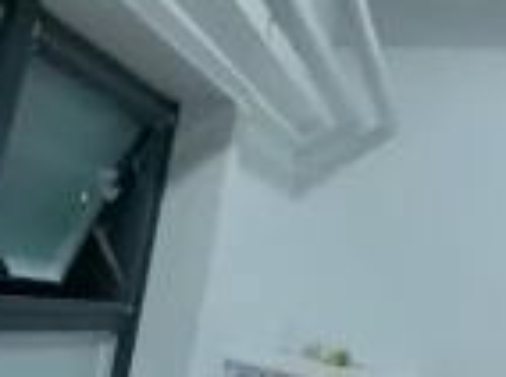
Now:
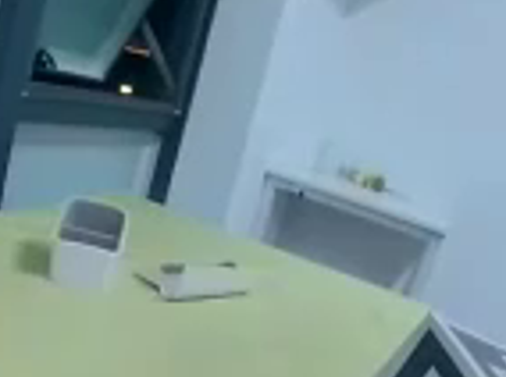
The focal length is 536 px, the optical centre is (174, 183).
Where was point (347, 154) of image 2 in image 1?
[311, 333]
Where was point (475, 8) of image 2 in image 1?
[412, 177]
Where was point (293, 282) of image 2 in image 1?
out of view
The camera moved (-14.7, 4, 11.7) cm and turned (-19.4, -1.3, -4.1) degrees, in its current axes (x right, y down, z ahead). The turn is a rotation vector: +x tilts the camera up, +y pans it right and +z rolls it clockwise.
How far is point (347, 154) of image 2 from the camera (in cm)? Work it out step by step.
Match in image 1: (311, 333)
Lens distortion: too large to triangulate
Depth ≈ 269.1 cm
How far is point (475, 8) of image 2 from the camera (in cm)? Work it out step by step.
Match in image 1: (412, 177)
Lens distortion: too large to triangulate
Depth ≈ 235.7 cm
